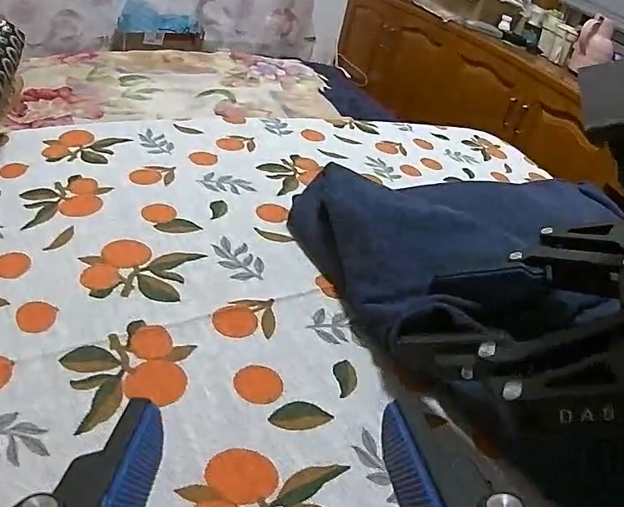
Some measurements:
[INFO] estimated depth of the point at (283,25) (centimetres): 211
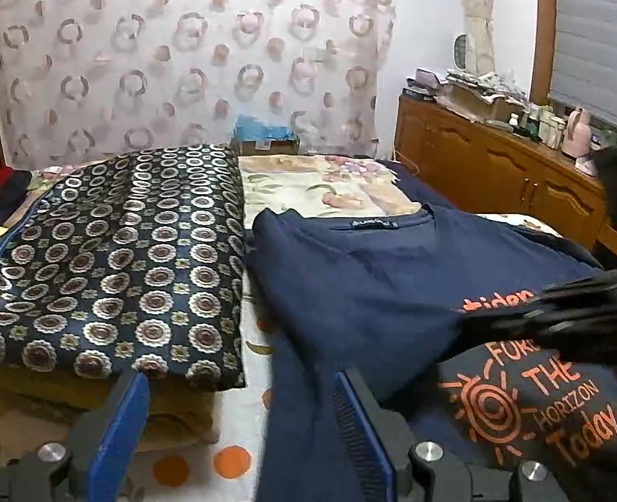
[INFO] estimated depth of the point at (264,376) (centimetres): 23
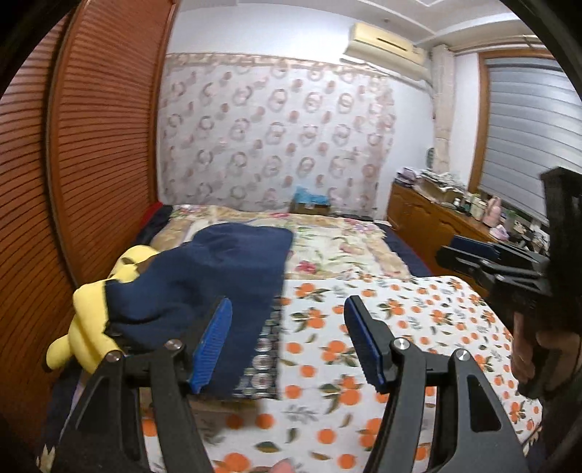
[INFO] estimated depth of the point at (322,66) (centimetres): 158
